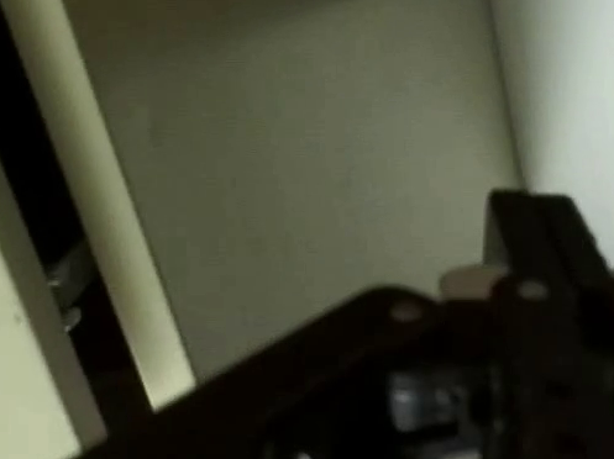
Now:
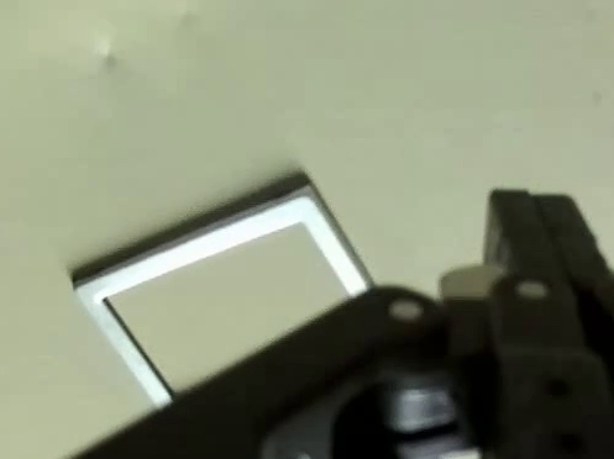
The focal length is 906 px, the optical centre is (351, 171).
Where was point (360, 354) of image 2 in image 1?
on the gripper
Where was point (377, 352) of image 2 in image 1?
on the gripper
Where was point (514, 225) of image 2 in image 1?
on the gripper
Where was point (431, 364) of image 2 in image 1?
on the gripper
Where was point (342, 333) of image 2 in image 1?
on the gripper
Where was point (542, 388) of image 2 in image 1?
on the gripper
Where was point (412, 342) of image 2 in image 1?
on the gripper
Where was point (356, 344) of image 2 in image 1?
on the gripper
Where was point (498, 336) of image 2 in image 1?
on the gripper
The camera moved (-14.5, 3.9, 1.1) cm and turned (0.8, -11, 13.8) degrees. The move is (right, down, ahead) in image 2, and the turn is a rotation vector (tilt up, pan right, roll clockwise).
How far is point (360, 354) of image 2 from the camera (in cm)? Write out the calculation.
Same point in image 1: it moves with the camera, so can't triangulate
Estimated depth ≈ 11.0 cm
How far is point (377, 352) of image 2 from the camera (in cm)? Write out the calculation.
Same point in image 1: it moves with the camera, so can't triangulate
Estimated depth ≈ 11.1 cm
